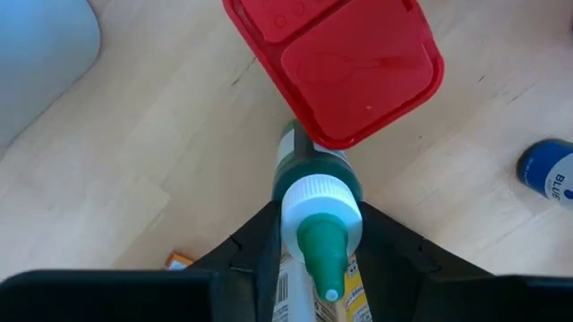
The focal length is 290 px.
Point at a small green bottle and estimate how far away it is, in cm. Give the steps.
Pixel: (317, 189)
Opposite edges: (281, 211), (359, 211)
Span in the image = 359 - 281 = 78 px
Physical span: about 2.3 cm
Depth = focal length * physical span / span in the image = 290 * 2.3 / 78 = 8.6 cm
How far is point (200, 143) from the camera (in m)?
0.179
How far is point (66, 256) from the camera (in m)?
0.209
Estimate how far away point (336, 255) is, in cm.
7.5
